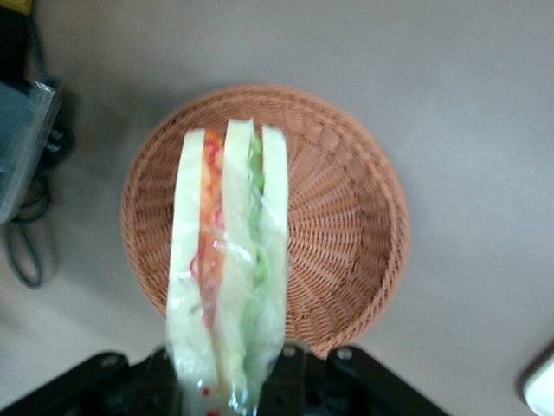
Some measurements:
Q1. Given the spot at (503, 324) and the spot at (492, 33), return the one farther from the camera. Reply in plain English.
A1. In this photo, of the spot at (503, 324) and the spot at (492, 33), the more distant one is the spot at (503, 324).

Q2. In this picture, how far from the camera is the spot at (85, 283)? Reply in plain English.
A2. Seen from the camera, the spot at (85, 283) lies at a depth of 450mm.

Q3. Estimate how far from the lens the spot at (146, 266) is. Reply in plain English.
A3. The distance from the camera to the spot at (146, 266) is 372mm.

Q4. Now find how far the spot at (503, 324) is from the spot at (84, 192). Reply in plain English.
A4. The spot at (84, 192) and the spot at (503, 324) are 522mm apart.

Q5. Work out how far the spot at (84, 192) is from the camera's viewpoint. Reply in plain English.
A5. The scene depth at the spot at (84, 192) is 415mm.

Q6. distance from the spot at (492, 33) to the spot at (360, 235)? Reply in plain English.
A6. As the crow flies, the spot at (492, 33) to the spot at (360, 235) is 227mm.

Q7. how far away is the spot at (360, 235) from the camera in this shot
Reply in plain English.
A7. Measured from the camera, the spot at (360, 235) is 364mm away.

